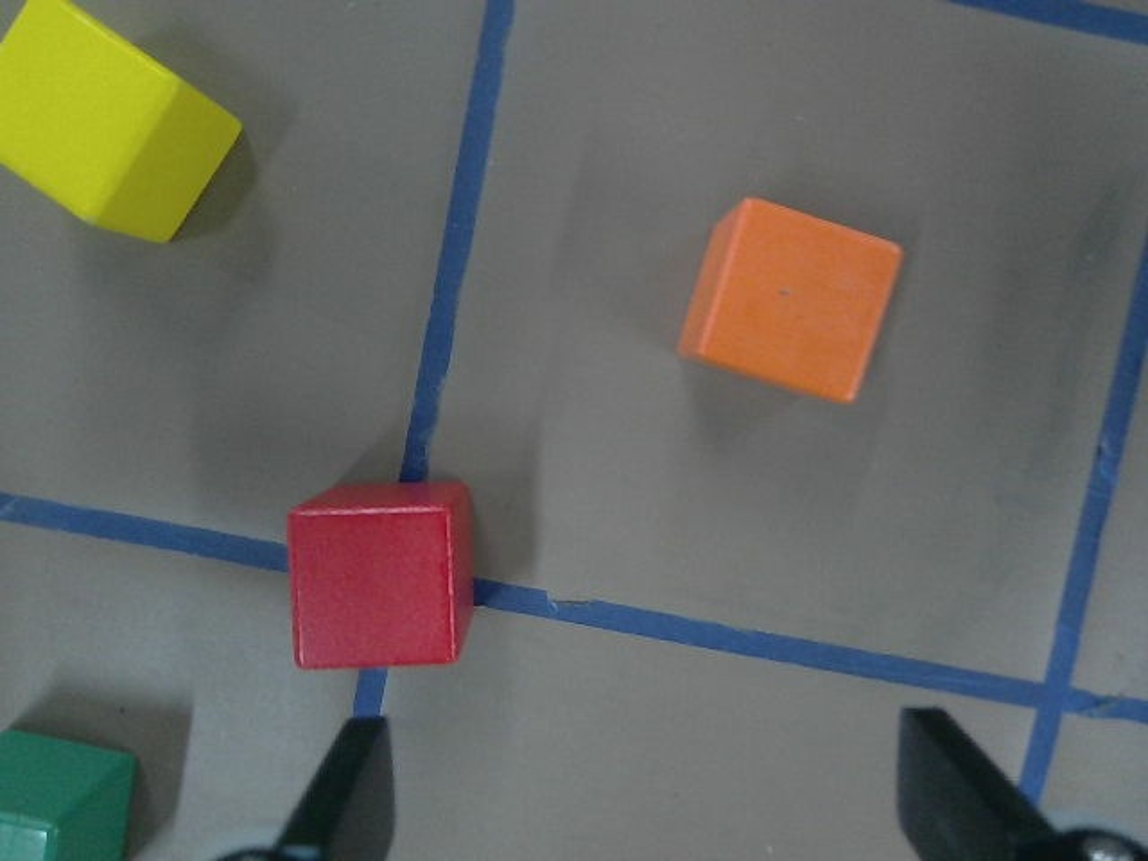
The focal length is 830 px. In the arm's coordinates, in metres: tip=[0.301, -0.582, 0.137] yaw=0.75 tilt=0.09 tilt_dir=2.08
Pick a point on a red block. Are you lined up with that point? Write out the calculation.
Red block: at (381, 551)
Where the gripper would land: (604, 584)
Error right in the image ≈ -0.067 m
Error up in the image ≈ 0.022 m
Image right, in the arm's axes = (cos(yaw), sin(yaw)) = (cos(0.75), sin(0.75)) = (0.732, 0.682)
Image up, in the arm's axes = (-sin(yaw), cos(yaw)) = (-0.682, 0.732)
Move = error right × image right + error up × image up = -0.067 × (0.732, 0.682) + 0.022 × (-0.682, 0.732) = (-0.064, -0.030) m
Goal = tip + move = (0.301, -0.582) + (-0.064, -0.030) = (0.237, -0.612) m
Distance to move = √((-0.064)² + (-0.030)²) = 0.071 m
Lined up (within 0.02 m)? 0.071 ≥ 0.02, so no
